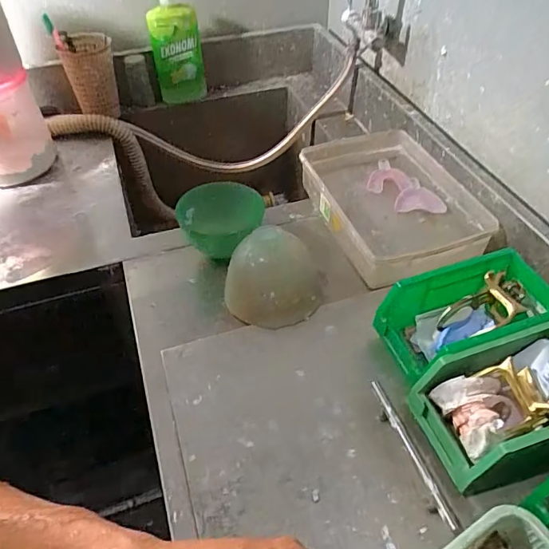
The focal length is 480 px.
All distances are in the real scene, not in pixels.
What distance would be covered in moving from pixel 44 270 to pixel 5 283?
0.053 meters

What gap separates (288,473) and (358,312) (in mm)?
207

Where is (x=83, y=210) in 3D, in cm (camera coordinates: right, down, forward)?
(-31.6, -10.6, 79.3)

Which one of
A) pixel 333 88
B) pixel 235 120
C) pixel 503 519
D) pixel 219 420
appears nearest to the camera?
pixel 503 519

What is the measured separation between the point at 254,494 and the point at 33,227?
0.560m

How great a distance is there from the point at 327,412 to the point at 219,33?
779 mm

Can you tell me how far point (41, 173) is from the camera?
83.5 centimetres

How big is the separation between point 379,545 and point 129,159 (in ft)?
2.808

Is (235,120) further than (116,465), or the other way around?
(235,120)

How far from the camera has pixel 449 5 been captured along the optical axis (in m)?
0.656

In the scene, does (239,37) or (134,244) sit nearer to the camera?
(134,244)

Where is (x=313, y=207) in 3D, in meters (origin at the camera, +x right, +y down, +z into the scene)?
(0.063, -0.107, 0.768)

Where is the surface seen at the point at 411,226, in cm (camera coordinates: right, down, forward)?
(19.8, -7.0, 69.4)

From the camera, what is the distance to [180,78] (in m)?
0.973

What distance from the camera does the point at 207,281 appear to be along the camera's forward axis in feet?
2.159

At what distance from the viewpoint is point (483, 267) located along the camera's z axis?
52.8cm

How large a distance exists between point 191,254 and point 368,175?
0.987ft

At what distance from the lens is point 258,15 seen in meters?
1.072

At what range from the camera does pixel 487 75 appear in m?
0.631

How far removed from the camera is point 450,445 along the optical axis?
0.445m

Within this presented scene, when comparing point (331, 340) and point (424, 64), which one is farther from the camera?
point (424, 64)

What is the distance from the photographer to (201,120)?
1.092 meters

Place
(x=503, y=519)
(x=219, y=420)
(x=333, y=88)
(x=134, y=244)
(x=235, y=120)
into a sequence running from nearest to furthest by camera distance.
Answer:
(x=503, y=519) < (x=219, y=420) < (x=134, y=244) < (x=333, y=88) < (x=235, y=120)
